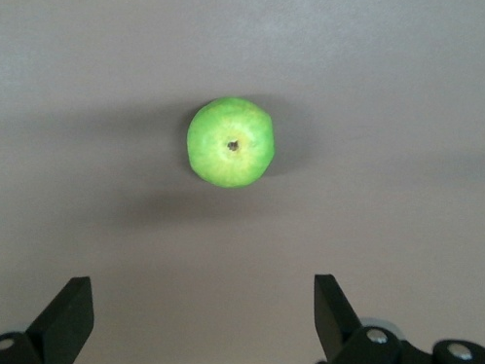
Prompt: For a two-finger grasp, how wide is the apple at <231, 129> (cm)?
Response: 7.1 cm

